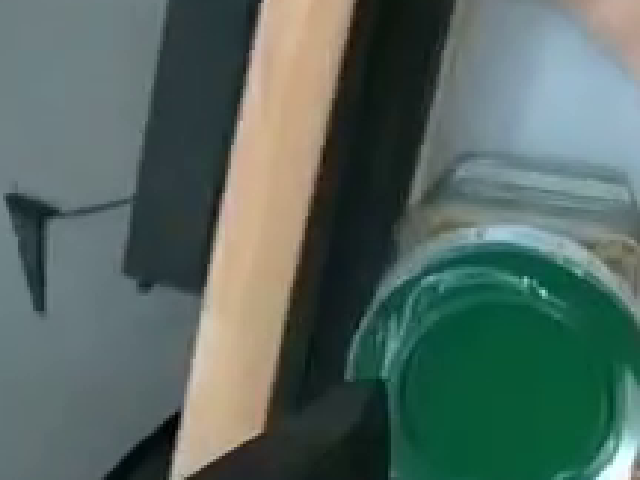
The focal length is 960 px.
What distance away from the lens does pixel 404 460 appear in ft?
0.441

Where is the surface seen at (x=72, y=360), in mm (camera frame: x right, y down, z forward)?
(-66, 34, 290)

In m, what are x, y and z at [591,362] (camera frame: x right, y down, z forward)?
(0.037, 0.017, 0.127)

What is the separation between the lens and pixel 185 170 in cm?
26.3

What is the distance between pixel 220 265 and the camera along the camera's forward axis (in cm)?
25.7

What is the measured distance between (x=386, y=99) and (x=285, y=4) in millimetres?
32

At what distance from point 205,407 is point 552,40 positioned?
0.422 feet

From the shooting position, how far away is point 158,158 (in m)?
0.264

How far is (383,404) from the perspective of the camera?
0.104 meters

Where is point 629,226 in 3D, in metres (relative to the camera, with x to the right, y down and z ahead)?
(0.061, -0.003, 0.183)

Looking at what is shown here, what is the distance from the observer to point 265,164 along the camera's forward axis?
24.1cm

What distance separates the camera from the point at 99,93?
0.880 feet

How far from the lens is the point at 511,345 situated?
5.08 inches

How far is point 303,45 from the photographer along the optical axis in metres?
0.227
